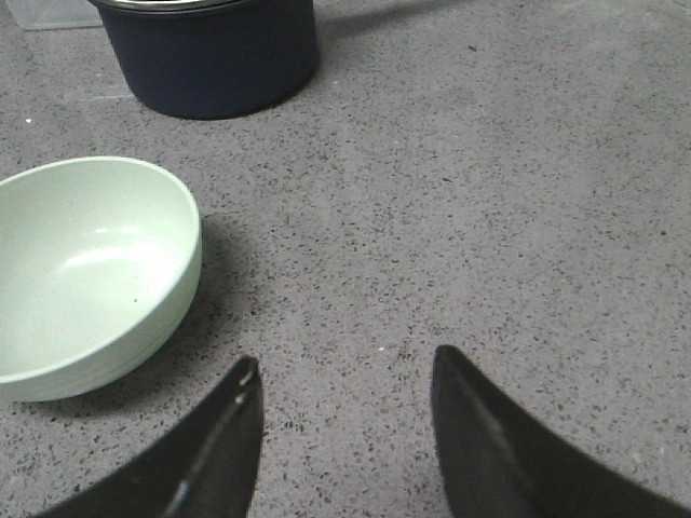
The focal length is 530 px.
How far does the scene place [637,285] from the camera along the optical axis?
279 mm

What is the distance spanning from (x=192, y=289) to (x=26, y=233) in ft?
0.37

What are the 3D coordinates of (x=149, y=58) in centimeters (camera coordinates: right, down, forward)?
(-13.3, -13.0, 37.1)

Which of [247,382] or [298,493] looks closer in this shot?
[247,382]

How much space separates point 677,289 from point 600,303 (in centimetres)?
4.2

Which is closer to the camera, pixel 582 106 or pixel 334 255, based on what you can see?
pixel 334 255

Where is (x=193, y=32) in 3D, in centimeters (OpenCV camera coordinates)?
(-9.8, -14.1, 35.3)

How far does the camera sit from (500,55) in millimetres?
446

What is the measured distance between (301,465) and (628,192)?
0.822 feet

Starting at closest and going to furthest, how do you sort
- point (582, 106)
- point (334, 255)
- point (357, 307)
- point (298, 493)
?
point (298, 493)
point (357, 307)
point (334, 255)
point (582, 106)

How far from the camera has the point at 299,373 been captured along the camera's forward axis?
255mm

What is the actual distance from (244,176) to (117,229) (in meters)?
0.09

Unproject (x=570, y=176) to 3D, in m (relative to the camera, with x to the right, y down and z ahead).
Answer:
(0.145, -0.044, 0.340)

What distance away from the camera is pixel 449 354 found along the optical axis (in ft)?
0.36

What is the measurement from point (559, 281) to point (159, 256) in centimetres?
22.1

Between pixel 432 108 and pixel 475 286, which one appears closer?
pixel 475 286

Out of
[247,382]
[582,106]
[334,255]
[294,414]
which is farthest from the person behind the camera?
[582,106]

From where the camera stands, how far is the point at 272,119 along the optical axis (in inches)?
15.82

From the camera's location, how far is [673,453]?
22.1cm

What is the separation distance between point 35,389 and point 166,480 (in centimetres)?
16.9

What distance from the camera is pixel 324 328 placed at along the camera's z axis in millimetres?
272

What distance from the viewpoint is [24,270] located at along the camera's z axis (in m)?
0.29

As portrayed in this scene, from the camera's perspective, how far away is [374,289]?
286 mm
